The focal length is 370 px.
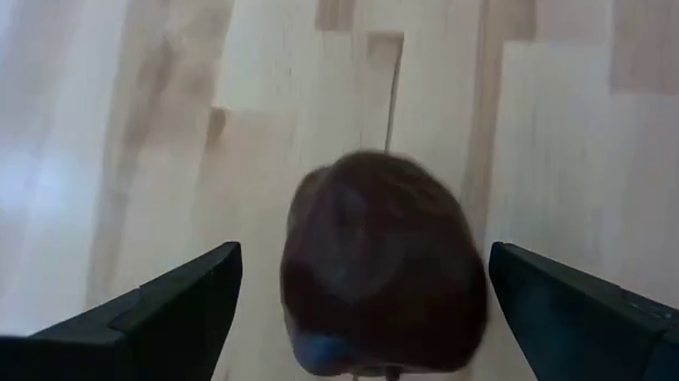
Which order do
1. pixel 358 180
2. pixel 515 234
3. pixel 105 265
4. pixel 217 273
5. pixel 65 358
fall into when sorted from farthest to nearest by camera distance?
pixel 105 265
pixel 515 234
pixel 358 180
pixel 217 273
pixel 65 358

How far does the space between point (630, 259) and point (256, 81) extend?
175mm

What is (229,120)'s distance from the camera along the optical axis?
0.175m

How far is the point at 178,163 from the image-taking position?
175mm

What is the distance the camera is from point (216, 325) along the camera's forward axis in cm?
8.7

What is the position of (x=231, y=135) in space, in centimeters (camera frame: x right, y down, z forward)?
(-5.1, -2.6, 17.3)

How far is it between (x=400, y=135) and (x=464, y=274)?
0.079 meters

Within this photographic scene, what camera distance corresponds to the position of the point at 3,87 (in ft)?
0.645

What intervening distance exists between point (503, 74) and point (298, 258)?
0.400 feet

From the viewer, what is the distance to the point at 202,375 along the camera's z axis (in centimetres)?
8.1

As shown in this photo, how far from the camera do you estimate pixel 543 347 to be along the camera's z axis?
0.274 ft

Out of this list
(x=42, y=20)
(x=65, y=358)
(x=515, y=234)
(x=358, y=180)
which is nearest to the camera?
(x=65, y=358)

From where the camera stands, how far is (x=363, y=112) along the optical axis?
0.544 ft

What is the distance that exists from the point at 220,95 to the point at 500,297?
14.9cm

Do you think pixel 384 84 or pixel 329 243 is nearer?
pixel 329 243

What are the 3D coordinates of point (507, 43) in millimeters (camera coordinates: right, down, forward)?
(74, -65, 162)

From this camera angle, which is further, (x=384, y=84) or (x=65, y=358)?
(x=384, y=84)

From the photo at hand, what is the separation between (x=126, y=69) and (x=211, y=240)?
0.102m

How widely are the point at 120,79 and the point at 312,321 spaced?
0.547ft

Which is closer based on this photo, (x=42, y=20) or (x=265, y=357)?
(x=265, y=357)

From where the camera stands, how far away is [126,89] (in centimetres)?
18.5

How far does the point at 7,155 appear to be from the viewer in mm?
189

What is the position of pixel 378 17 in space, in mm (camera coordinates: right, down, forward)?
(18, -81, 173)
